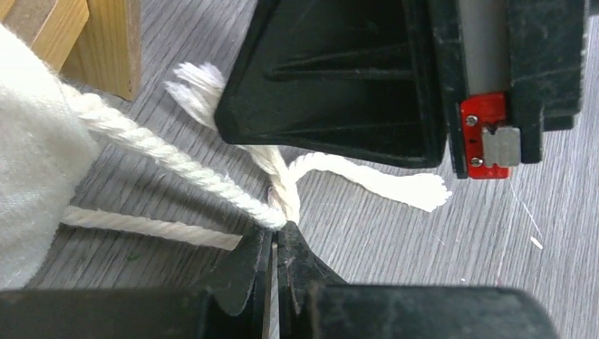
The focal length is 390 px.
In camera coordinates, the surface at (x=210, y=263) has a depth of 5.7 in.
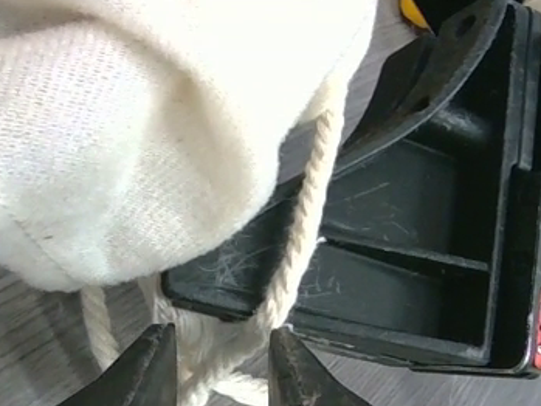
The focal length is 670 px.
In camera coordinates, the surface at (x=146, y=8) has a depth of 3.4 in.
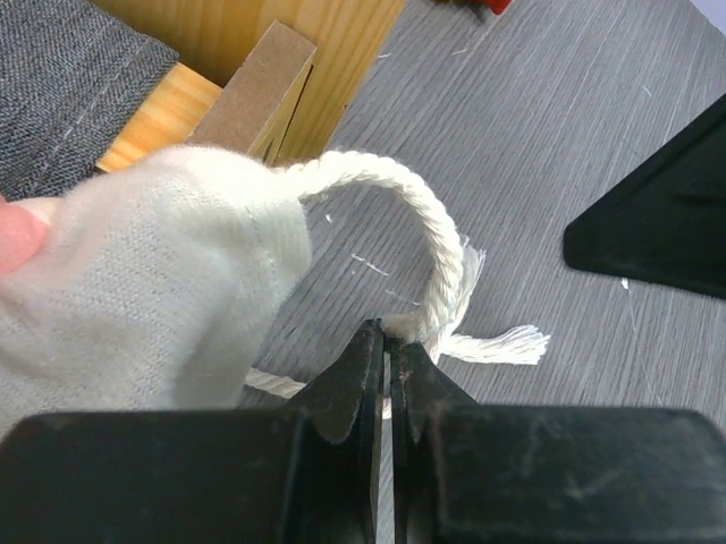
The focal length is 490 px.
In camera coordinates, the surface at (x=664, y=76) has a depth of 13.0 in.
